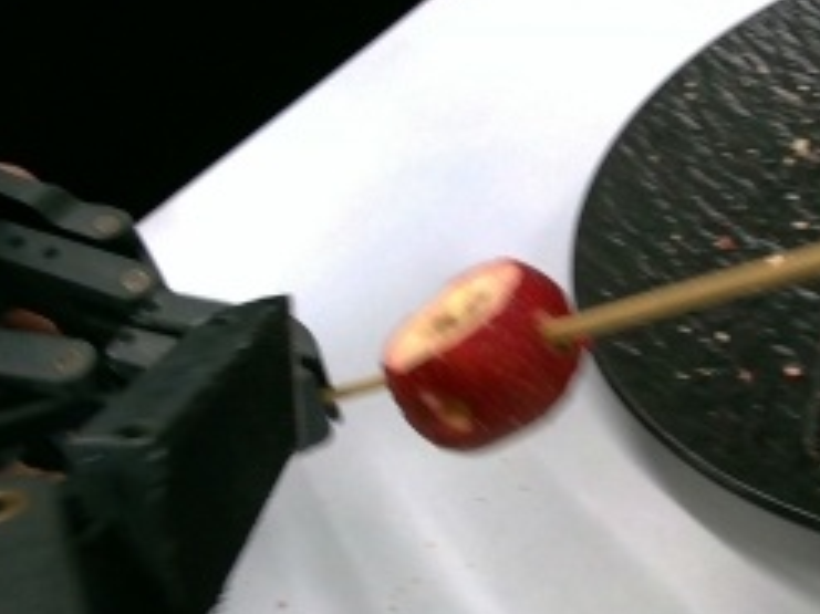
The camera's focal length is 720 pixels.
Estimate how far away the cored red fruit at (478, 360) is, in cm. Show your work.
Physical span ≈ 3.0 cm
Edge pixels: (402, 412), (565, 303)
Span in pixels = √((565 - 402)² + (412 - 303)²) = 196 px
Distance = focal length × physical span / span in pixels = 720 × 3.0 / 196 = 11.0 cm
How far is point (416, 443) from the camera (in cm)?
23.1
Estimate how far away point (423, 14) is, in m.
0.511
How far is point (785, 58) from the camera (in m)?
0.236
